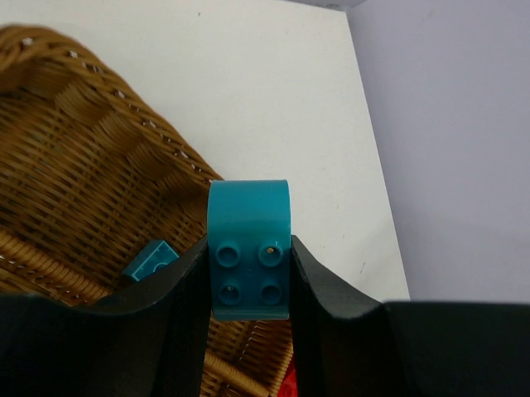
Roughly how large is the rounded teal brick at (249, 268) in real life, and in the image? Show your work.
True span ≈ 5.4 cm
Endpoints: (249, 181), (249, 319)
Span in pixels = 319 - 181 = 138 px
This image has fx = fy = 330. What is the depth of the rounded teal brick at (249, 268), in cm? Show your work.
Depth = focal length * true span / span in pixels = 330 * 5.4 / 138 = 12.9 cm
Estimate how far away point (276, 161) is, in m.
0.348
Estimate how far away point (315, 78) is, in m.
0.411
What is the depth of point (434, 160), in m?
0.495
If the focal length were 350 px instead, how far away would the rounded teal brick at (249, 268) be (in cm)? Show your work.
Depth = focal length * true span / span in pixels = 350 * 5.4 / 138 = 13.7 cm
